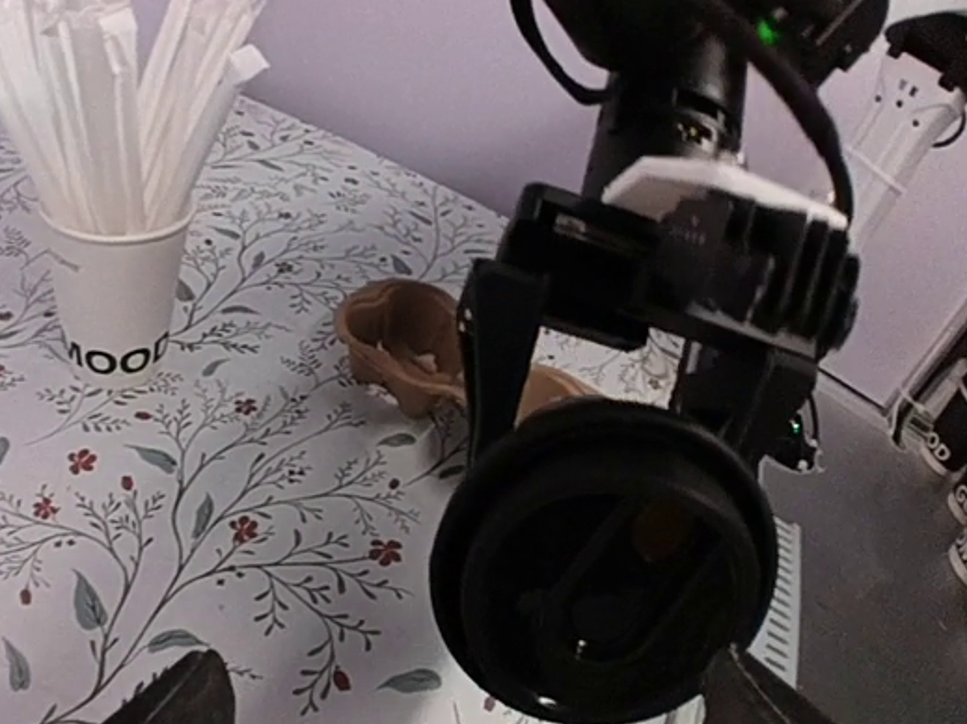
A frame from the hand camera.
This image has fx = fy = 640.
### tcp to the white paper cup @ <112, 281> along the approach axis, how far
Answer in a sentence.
The axial distance from the jaws to the white paper cup @ <112, 281> is 209 mm.

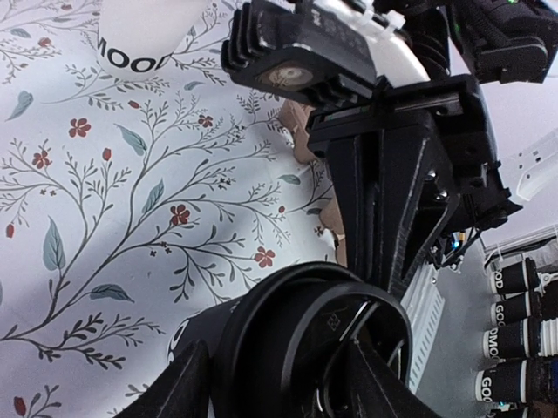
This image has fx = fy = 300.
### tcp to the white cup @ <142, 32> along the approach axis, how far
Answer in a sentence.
The axial distance from the jaws to the white cup @ <142, 32> is 130 mm.

